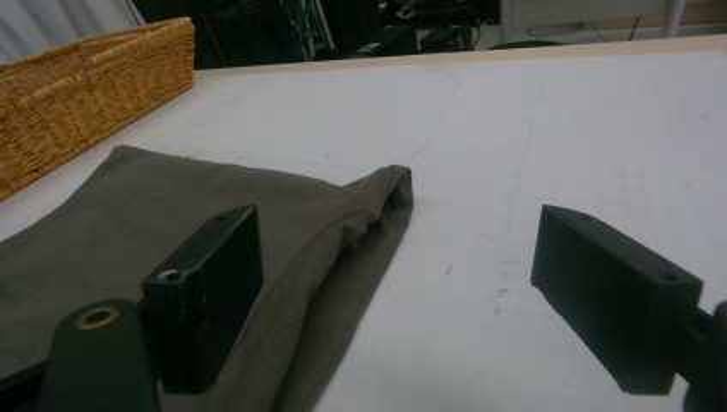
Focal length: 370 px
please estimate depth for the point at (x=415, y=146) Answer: Approximately 285 mm.
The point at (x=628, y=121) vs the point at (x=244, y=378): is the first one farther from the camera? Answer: Yep.
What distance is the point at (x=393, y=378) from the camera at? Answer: 152 mm or so.
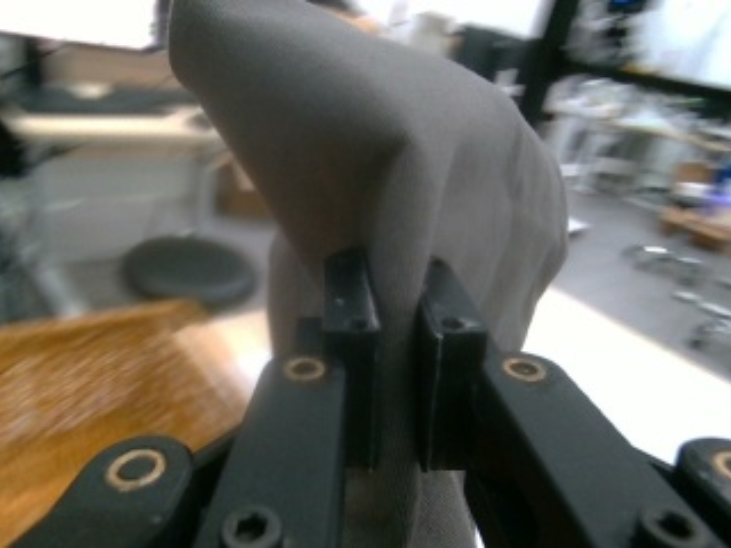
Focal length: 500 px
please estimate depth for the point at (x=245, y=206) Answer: Approximately 2432 mm.
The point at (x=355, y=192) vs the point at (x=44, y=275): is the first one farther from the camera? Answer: Nope.
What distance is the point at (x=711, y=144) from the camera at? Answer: 4388 mm or so.
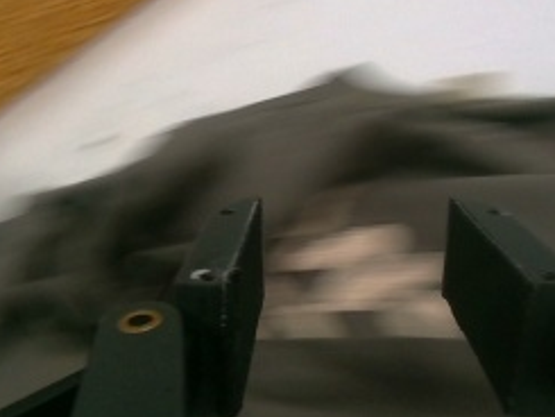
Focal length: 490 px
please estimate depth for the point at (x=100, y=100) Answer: Approximately 315 mm.
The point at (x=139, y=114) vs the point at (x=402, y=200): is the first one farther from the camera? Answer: Yep.
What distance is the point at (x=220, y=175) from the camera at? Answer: 219 mm or so.
